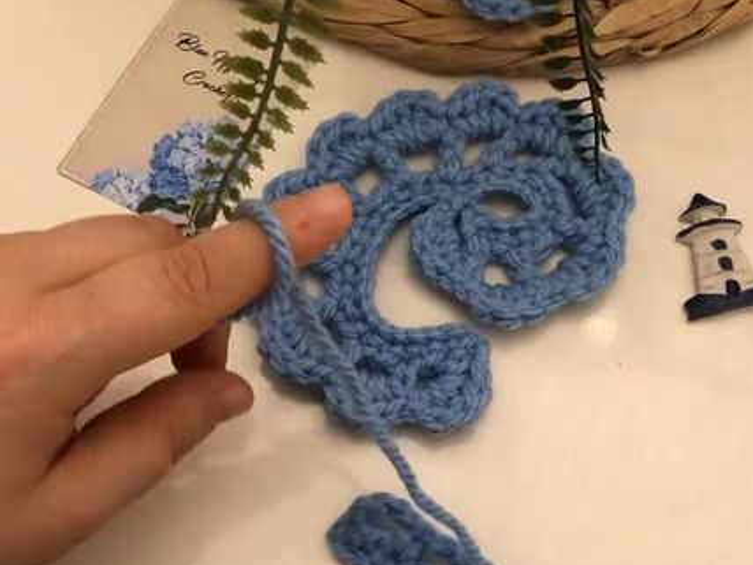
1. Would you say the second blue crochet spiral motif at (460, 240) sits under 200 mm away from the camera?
No
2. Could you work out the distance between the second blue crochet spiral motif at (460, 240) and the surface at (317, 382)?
53 mm or so.
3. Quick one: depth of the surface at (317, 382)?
I'd estimate 452 mm.
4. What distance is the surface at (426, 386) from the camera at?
Approximately 452 mm.
